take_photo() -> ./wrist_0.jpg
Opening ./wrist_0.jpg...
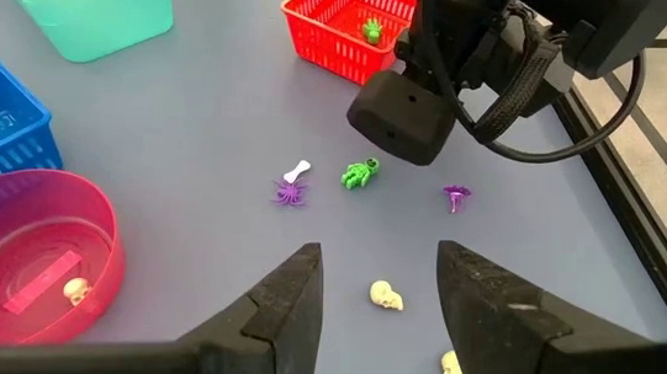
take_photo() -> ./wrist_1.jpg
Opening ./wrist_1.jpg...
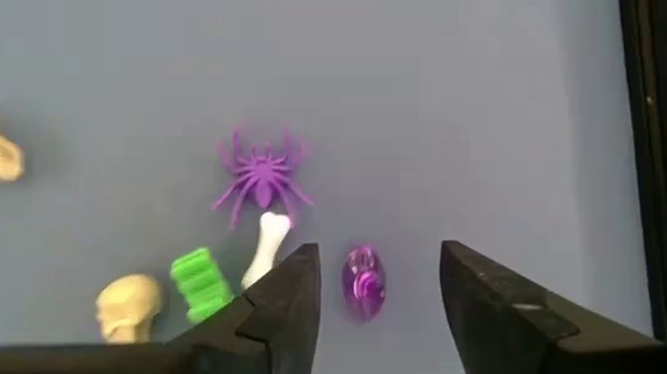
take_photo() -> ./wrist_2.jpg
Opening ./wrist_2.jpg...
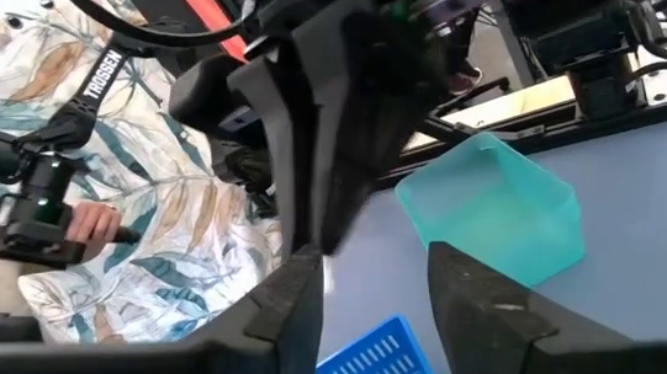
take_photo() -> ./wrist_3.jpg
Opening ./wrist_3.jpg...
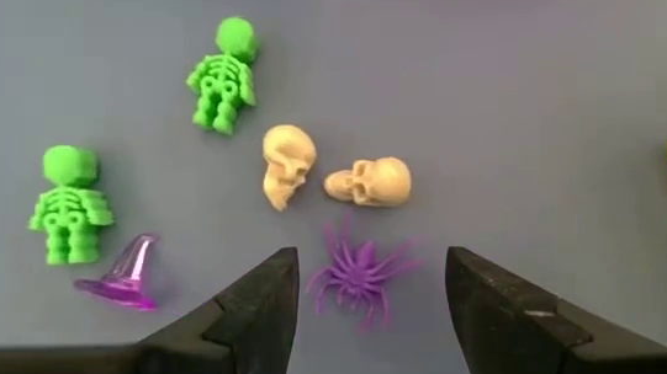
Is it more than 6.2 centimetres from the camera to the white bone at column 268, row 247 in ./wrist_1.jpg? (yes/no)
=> Yes.
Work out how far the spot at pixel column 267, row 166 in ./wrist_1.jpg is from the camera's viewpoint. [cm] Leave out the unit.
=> 12.6
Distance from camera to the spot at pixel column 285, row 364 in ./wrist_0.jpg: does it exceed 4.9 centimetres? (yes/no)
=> Yes.
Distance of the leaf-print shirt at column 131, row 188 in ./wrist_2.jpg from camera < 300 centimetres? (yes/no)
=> Yes.
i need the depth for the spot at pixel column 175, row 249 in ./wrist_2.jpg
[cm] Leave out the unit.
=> 195.4
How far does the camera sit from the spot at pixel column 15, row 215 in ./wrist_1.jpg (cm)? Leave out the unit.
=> 11.5
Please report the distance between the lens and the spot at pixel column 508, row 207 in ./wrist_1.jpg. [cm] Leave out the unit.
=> 13.9
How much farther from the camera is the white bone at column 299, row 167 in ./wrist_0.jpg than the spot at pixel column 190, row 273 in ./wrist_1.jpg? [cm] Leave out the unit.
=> 22.5
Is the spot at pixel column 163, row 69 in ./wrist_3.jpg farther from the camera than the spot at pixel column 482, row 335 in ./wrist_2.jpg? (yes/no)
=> Yes.
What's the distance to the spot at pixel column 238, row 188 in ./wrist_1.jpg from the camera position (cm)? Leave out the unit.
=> 12.5
